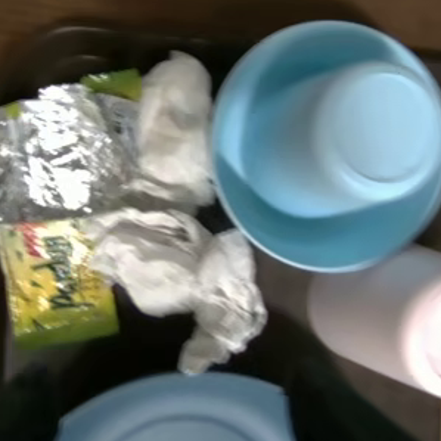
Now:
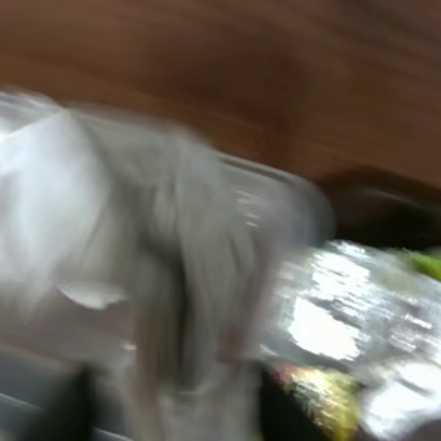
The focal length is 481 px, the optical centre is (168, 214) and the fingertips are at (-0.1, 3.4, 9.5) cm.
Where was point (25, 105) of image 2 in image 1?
out of view
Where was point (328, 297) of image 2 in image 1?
[57, 149]
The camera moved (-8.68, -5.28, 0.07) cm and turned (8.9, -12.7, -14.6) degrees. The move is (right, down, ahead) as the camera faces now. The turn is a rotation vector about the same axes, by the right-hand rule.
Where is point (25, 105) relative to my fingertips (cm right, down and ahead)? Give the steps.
In image 1: out of view, so can't triangulate
Depth by eye ≈ 30.9 cm
Right of the camera = (x - centre x) * depth / focal length = (25 - 168) * 30.9 / 481 = -9.2 cm
Down from the camera = (y - centre y) * depth / focal length = (105 - 214) * 30.9 / 481 = -7.0 cm
From the fingertips = (right, down, depth) - fingertips = (-9.2, -7.0, 30.9) - (-0.1, 3.4, 9.5) = (-9.1, -10.4, 21.4) cm
Between the fingers? no
